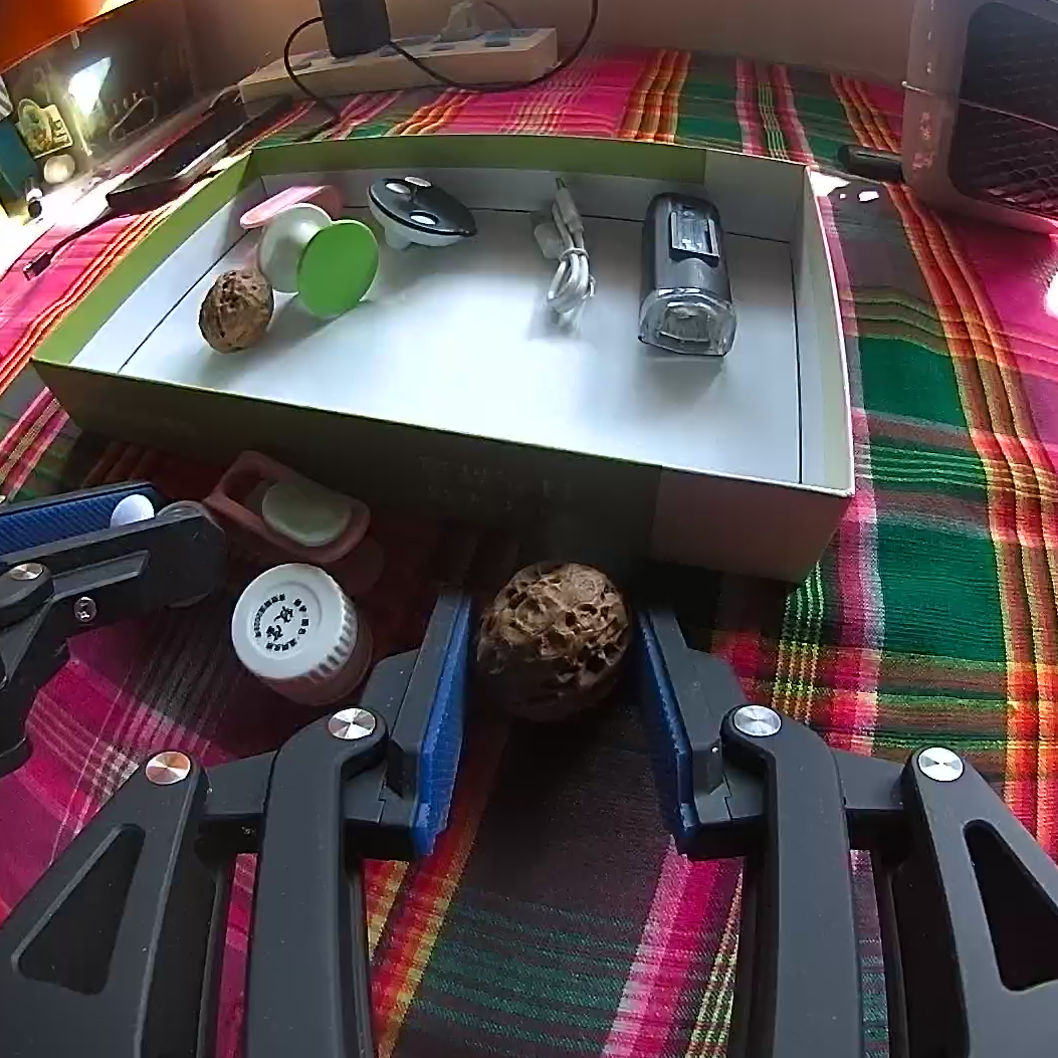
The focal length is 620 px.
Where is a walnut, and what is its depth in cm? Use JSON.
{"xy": [552, 639], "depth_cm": 10.1}
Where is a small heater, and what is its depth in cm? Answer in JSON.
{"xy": [1010, 63], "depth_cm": 16.9}
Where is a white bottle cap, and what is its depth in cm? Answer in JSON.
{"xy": [300, 639], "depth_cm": 11.2}
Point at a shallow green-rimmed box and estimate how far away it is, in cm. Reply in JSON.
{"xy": [446, 399], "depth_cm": 17.5}
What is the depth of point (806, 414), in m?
0.158
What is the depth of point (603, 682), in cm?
10.4
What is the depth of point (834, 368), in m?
0.133
